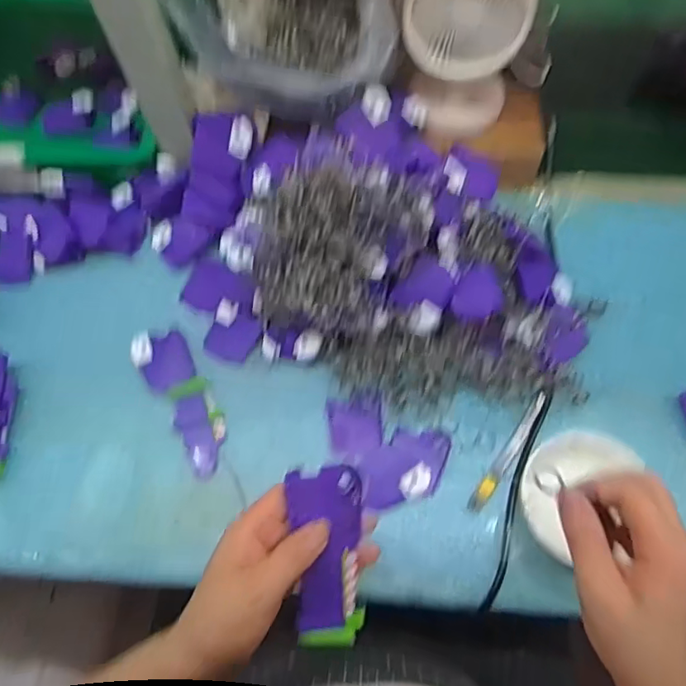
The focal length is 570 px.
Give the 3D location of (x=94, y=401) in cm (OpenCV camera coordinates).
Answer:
(-24.2, 5.7, 55.8)

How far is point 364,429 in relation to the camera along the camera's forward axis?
0.528 metres

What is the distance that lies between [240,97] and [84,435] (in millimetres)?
353

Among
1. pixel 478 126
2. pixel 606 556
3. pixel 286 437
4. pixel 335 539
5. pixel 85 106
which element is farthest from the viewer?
pixel 85 106

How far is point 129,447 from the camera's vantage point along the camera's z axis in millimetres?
536

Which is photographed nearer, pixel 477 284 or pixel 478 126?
pixel 477 284

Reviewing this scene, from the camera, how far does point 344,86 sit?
20.33 inches

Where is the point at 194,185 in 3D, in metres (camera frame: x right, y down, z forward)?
(-0.154, -0.163, 0.592)

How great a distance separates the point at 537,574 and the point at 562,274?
11.26 inches

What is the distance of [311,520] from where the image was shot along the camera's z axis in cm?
38.0

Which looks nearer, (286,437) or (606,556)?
(606,556)

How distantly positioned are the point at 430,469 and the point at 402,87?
37.9cm

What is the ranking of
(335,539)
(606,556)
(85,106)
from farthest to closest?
(85,106), (335,539), (606,556)

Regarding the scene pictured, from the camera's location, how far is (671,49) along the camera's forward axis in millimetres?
671

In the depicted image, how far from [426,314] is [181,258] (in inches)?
10.60

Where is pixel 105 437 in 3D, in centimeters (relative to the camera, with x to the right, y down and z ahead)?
(-22.6, 9.0, 54.3)

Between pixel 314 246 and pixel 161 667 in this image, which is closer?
pixel 161 667

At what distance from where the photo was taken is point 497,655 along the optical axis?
563mm

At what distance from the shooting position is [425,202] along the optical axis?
1.706ft

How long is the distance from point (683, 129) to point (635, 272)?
223 mm

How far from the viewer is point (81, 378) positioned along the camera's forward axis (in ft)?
1.862

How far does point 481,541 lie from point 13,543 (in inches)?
16.18

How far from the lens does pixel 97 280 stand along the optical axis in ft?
2.017
